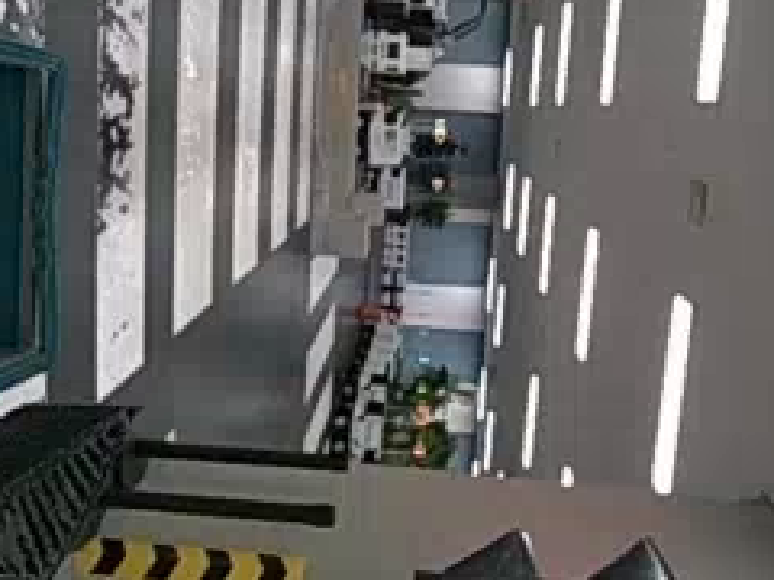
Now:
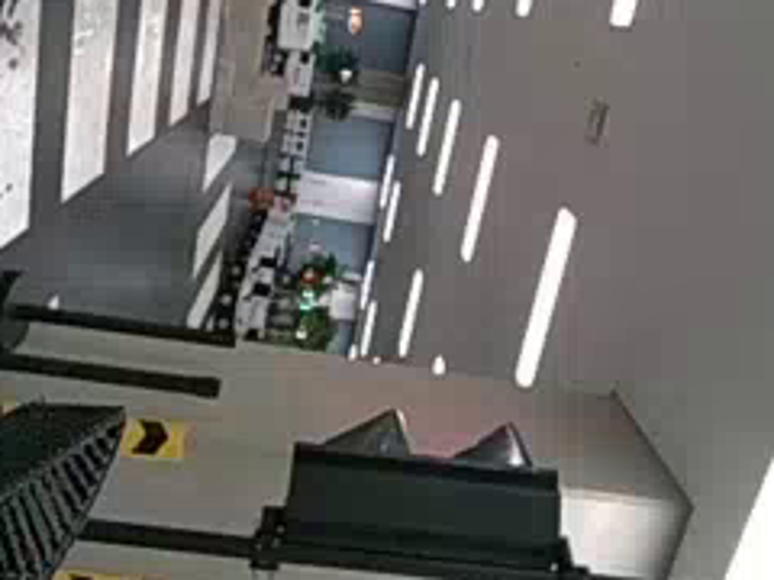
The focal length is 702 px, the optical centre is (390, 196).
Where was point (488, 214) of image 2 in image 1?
[598, 309]
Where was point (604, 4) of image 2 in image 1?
[688, 83]
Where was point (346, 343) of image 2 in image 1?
[467, 458]
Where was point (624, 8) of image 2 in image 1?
[708, 83]
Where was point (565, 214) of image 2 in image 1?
[681, 302]
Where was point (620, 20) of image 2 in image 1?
[707, 96]
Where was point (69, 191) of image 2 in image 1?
[180, 324]
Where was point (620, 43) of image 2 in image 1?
[711, 120]
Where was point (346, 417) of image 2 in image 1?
[468, 541]
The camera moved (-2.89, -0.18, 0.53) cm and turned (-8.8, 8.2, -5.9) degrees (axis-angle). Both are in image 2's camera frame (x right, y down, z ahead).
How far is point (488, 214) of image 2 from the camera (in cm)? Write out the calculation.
Same point in image 1: (598, 309)
Lens distortion: small
Corrected for the turn = (598, 309) rotated by (8.8, -8.2, 5.9) degrees = (484, 213)
Disparity in x = 484 - 488 = -4 px, too small to triangulate
Estimated depth ≈ 641.4 cm
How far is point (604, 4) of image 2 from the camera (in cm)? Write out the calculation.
Same point in image 1: (688, 83)
Lens distortion: small
Corrected for the turn = (688, 83) rotated by (8.8, -8.2, 5.9) degrees = (598, 4)
Disparity in x = 598 - 604 = -6 px, too small to triangulate
Estimated depth ≈ 445.6 cm
